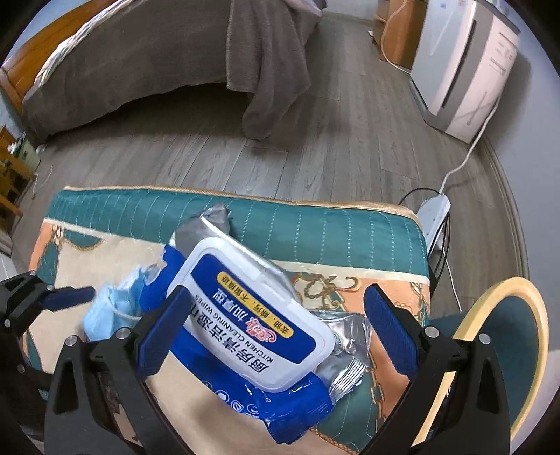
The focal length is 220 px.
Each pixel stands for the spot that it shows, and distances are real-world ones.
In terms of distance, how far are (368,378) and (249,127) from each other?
56.6 cm

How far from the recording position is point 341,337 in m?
0.10

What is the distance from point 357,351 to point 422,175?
560 millimetres

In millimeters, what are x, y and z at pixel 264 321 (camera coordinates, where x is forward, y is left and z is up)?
(103, 6, -47)

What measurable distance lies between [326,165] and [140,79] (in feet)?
2.03

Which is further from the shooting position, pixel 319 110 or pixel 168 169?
pixel 319 110

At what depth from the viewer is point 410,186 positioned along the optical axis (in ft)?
1.51

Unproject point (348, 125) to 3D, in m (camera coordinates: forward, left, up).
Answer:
(0.556, -0.209, 0.303)

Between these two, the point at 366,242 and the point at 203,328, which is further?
the point at 366,242

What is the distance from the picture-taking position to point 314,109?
1.946 feet

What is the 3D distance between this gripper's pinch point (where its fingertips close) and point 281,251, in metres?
0.03

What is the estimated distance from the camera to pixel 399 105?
620mm

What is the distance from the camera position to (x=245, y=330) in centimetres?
10.5

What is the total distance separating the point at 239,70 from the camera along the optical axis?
1.196 ft

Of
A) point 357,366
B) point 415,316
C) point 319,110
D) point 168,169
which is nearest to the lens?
point 357,366

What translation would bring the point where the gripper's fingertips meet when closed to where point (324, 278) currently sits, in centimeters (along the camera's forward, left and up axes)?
(1.2, -3.1, 0.3)

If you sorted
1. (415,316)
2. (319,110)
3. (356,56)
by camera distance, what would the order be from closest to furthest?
(415,316) → (319,110) → (356,56)

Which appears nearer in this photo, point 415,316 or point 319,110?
point 415,316

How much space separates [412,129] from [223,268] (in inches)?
29.42

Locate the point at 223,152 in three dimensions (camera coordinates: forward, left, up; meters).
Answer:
(0.524, 0.140, 0.199)

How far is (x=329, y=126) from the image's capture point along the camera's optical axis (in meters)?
0.55

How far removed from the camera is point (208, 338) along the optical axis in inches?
4.29

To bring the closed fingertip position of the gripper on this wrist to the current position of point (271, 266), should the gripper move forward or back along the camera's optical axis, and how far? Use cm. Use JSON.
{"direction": "back", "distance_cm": 2.1}

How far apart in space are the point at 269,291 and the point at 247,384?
0.207 feet

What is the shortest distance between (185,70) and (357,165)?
51.1cm

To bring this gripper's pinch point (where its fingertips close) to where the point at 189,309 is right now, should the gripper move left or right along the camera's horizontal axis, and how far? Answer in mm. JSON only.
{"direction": "left", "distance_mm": 49}

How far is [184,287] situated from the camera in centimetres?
10.3
